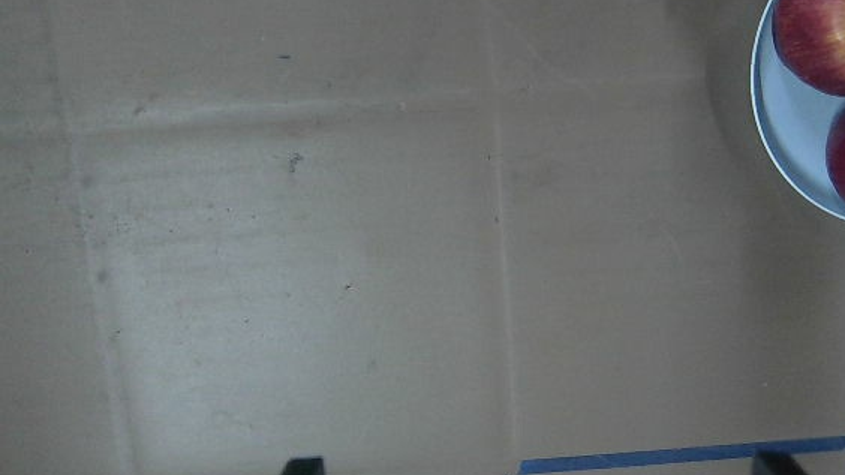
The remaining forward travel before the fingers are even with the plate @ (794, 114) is 25.9 cm.
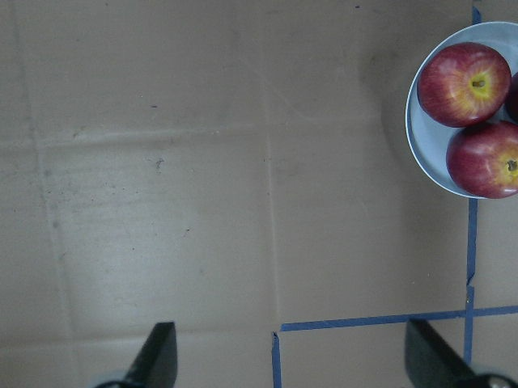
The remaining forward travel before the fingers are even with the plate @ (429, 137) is 25.9 cm.
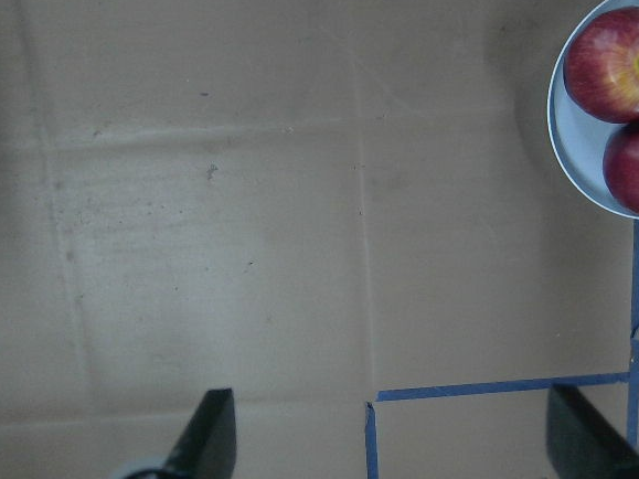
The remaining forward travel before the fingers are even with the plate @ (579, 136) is 26.0 cm.
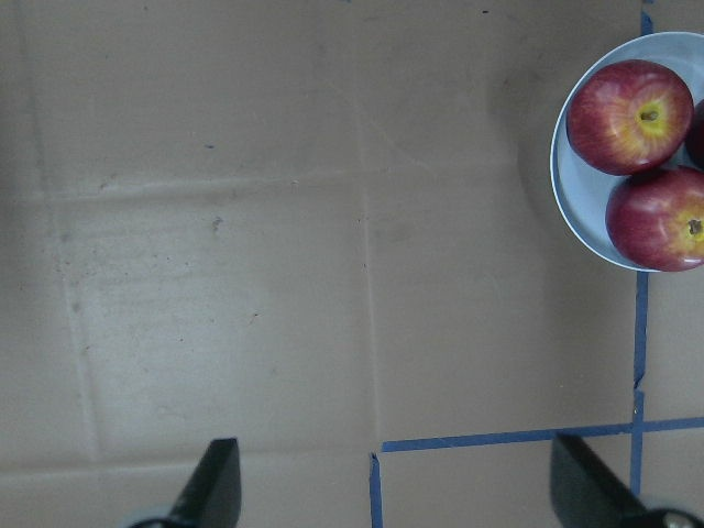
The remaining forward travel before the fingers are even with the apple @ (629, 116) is 19.7 cm.
